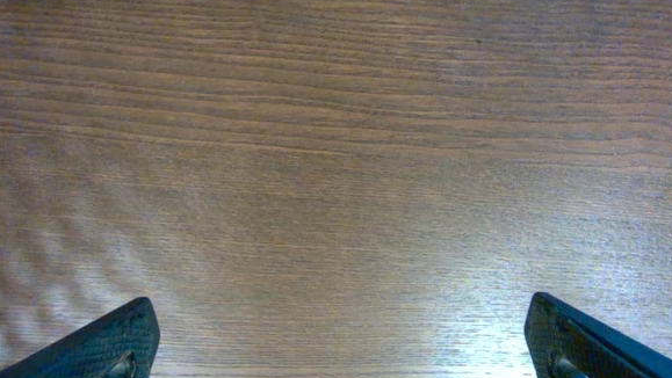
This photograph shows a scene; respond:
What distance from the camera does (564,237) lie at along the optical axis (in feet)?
0.667

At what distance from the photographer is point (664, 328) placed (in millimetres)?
218

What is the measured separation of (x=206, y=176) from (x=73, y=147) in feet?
0.232

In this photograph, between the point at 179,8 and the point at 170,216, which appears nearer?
the point at 179,8

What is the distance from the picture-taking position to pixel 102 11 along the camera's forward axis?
0.179 meters

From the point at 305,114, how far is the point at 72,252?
0.157 meters

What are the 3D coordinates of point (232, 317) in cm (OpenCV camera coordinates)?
(-6.1, 7.6, 22.5)

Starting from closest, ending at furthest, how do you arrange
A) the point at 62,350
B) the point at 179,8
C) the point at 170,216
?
the point at 62,350, the point at 179,8, the point at 170,216

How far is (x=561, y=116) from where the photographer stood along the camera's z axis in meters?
0.185

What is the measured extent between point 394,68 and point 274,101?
61 mm

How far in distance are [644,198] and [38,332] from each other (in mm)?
358

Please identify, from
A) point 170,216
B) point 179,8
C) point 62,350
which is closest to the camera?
point 62,350

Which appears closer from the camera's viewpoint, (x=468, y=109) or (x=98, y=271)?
(x=468, y=109)

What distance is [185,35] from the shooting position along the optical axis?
18.1 centimetres

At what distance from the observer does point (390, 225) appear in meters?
0.205

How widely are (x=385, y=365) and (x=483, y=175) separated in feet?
0.426

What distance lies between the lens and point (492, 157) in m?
0.192

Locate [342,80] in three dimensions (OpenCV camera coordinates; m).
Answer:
(0.003, -0.053, 0.184)

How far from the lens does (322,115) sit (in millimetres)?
189

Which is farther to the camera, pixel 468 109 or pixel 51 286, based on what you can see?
pixel 51 286

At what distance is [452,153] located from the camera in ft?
0.632

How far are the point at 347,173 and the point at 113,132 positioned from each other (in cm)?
12.3

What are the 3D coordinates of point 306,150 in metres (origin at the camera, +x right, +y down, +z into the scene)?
(-0.015, -0.020, 0.195)
